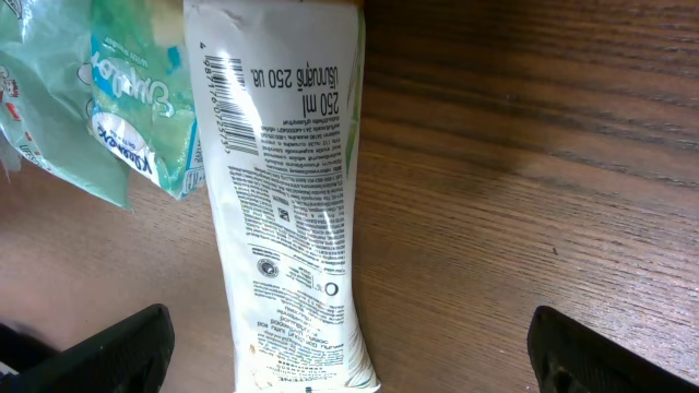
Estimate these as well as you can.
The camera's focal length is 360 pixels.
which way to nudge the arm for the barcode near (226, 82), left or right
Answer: left
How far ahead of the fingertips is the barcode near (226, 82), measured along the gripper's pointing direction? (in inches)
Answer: ~0.7 inches
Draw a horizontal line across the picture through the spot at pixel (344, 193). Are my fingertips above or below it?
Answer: below
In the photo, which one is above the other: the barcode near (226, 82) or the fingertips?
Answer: the barcode near (226, 82)
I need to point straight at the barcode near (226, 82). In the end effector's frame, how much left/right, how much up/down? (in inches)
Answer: 1.1 inches left, then 2.4 inches up
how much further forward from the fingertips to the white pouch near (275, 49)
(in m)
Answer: ~0.014 metres
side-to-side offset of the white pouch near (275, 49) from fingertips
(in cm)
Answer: 1.6 centimetres left
